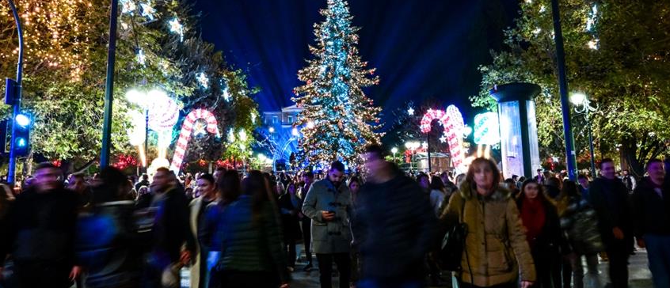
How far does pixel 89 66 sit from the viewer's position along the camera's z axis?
66.2 ft

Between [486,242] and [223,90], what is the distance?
40655mm

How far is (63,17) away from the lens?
61.1 feet

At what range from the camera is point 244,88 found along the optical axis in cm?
4287

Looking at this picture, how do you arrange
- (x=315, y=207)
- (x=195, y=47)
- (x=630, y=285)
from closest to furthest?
(x=315, y=207) → (x=630, y=285) → (x=195, y=47)

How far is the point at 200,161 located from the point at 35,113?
24913 mm

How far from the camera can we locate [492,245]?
4.10m

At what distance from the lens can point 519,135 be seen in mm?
16411

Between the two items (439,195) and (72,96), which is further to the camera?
(72,96)

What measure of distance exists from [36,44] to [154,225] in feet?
54.2

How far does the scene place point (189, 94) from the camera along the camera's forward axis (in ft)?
82.5

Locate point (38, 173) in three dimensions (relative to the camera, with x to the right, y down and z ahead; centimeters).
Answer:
(-304, 30, 510)

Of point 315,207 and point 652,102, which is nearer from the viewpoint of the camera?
point 315,207

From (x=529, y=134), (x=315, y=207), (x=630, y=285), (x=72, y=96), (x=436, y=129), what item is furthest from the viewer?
(x=436, y=129)

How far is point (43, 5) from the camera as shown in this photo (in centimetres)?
1813

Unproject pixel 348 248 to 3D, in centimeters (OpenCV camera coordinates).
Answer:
(19, 146, 682)

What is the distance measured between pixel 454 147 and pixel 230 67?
1230 inches

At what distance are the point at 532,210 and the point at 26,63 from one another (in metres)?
19.5

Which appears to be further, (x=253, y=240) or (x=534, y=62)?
(x=534, y=62)

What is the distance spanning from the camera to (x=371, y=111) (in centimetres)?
3471

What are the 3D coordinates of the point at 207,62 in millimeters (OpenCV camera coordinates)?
(-10740, -6876, 41584)

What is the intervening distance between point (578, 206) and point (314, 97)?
2774cm

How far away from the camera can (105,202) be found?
4160 millimetres
